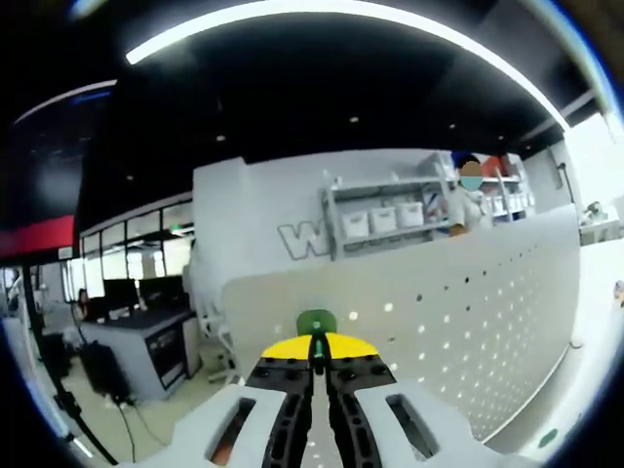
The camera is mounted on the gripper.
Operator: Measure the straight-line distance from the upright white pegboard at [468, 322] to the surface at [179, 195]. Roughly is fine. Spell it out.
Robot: twelve feet
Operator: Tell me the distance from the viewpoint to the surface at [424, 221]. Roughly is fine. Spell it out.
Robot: nine feet
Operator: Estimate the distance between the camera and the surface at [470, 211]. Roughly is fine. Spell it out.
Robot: four feet
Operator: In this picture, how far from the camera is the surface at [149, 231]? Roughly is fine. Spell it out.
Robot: nine feet
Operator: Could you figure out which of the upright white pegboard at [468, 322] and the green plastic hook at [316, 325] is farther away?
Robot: the upright white pegboard
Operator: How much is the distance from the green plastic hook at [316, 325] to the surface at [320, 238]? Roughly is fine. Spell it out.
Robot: eight feet
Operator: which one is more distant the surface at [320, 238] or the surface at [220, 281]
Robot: the surface at [320, 238]
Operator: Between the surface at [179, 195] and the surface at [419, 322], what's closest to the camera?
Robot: the surface at [419, 322]
